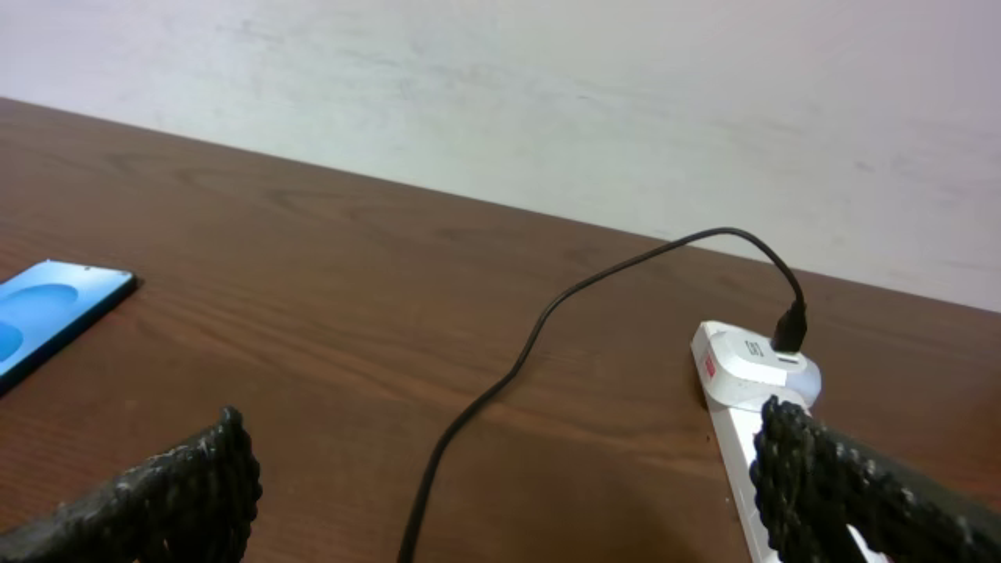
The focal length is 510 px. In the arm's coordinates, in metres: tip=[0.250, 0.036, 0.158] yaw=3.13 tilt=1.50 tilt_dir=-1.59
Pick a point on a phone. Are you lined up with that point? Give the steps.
Phone: at (60, 294)
Going straight down, the gripper lands: below the picture
Gap right in the picture ~ -0.291 m
Gap up in the picture ~ 0.235 m
Picture right, in the arm's axes = (cos(yaw), sin(yaw)) = (cos(3.13), sin(3.13)) = (-1.000, 0.012)
Picture up, in the arm's axes = (-sin(yaw), cos(yaw)) = (-0.012, -1.000)
Move = gap right * picture right + gap up * picture up = -0.291 * (-1.000, 0.012) + 0.235 * (-0.012, -1.000) = (0.288, -0.238) m
New position = tip + move = (0.250, 0.036) + (0.288, -0.238) = (0.538, -0.202) m
Distance to move = sqrt(0.288**2 + (-0.238)**2) = 0.374 m
Lined up (within 0.02 m)? 0.374 >= 0.02, so no
